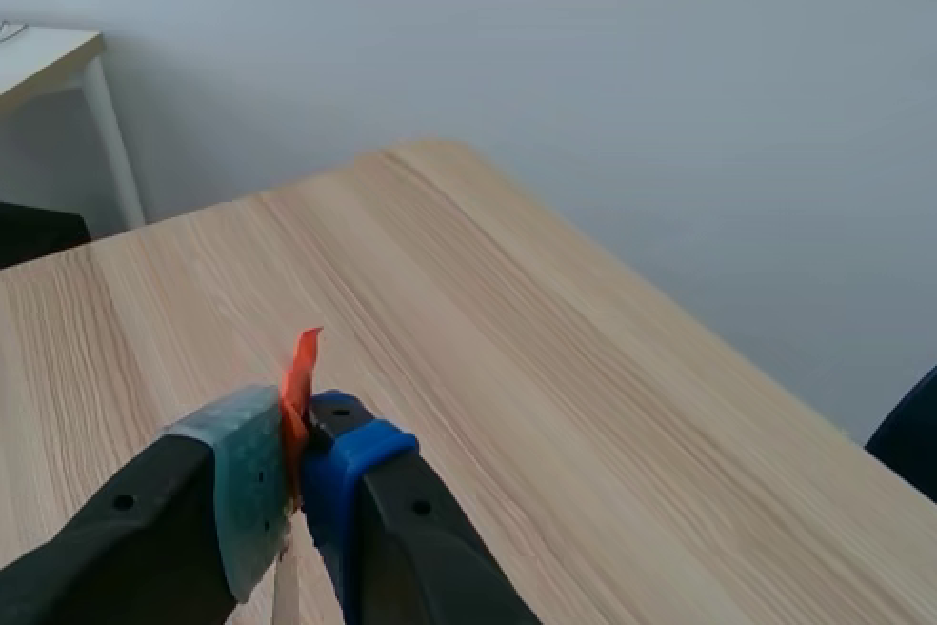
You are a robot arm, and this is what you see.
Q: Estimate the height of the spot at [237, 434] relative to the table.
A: 304 mm
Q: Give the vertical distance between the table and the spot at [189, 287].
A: 0 mm
